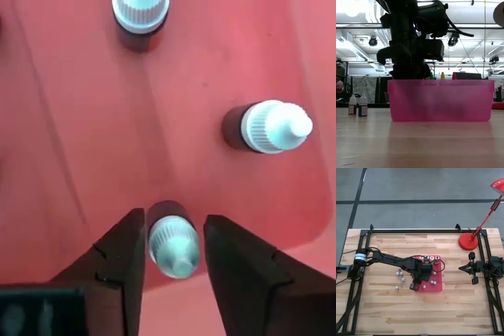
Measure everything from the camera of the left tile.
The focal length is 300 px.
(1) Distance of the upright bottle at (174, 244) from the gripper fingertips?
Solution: Roughly 2.2 centimetres.
